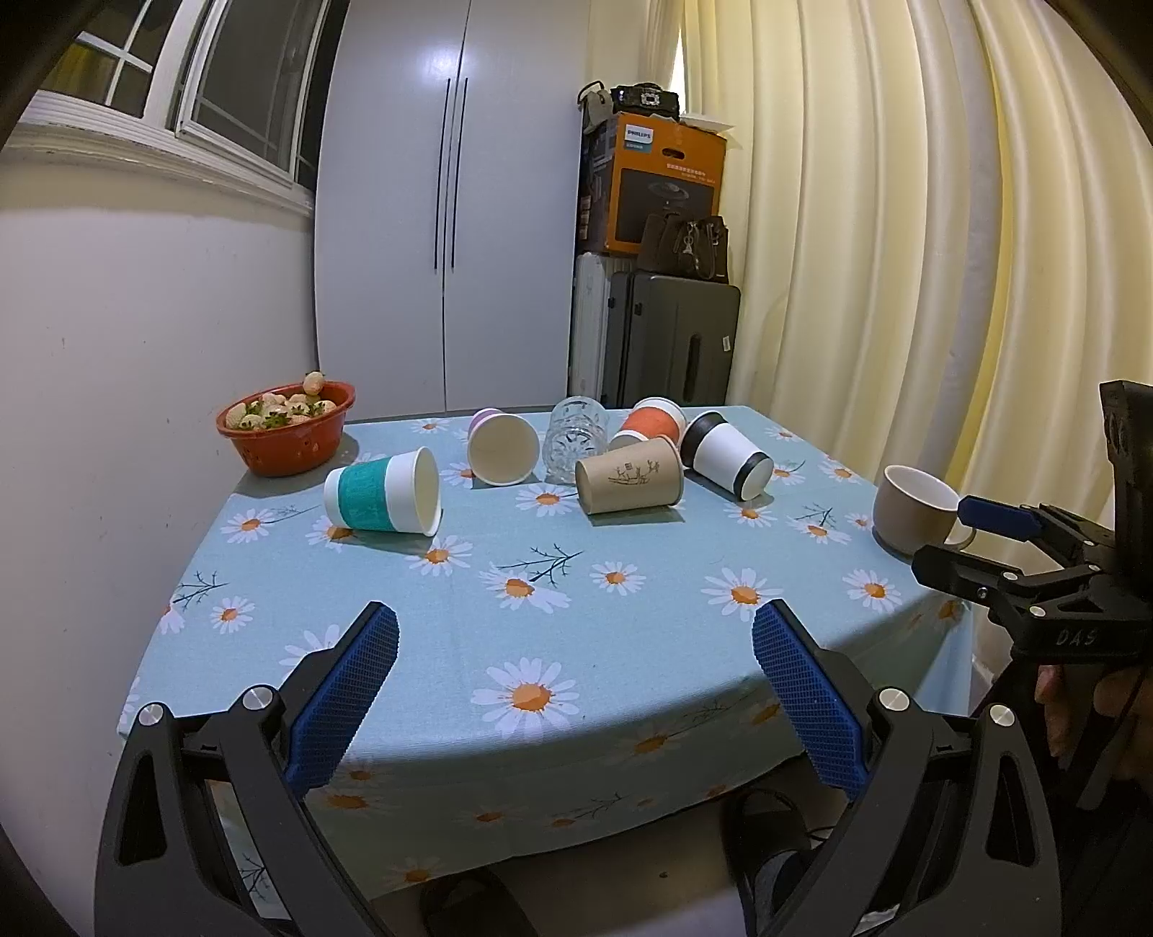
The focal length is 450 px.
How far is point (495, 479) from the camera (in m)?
0.458
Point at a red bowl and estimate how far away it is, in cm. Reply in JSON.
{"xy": [286, 450], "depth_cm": 41.2}
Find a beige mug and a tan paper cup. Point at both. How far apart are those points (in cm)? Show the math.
Beige mug: pixel (914, 509), depth ≈ 34.2 cm
Tan paper cup: pixel (638, 476), depth ≈ 40.0 cm
Gap across the image ≈ 27.5 cm
Depth gap = 40.0 - 34.2 = 5.8 cm
Straight-line distance = √(gap across the image² + depth gap²) = √(27.5² + 5.8²) = 28.1 cm
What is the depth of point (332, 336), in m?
1.455
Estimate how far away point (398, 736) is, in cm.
20.0
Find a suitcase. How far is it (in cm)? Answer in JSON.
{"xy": [670, 336], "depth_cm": 133.0}
